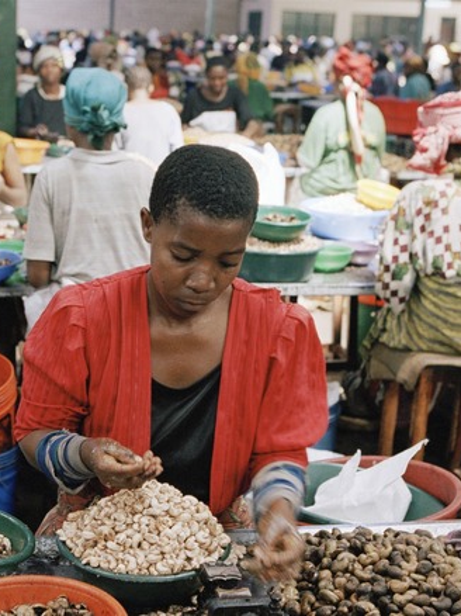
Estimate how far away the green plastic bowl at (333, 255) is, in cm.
481.6
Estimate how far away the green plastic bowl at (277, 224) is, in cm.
453.5
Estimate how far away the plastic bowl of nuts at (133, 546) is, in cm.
188.8
